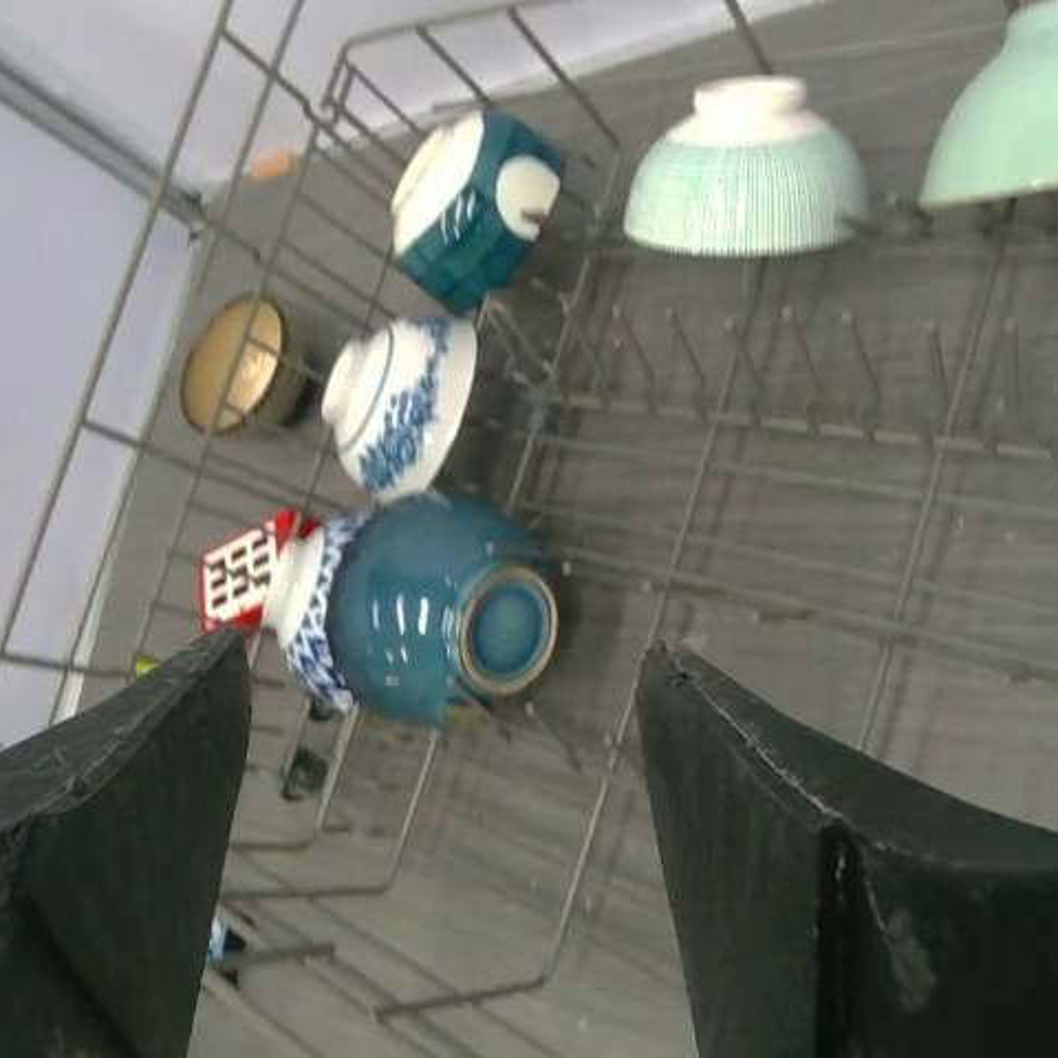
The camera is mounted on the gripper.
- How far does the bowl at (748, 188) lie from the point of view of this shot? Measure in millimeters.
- roughly 402 mm
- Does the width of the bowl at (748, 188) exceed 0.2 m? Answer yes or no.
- no
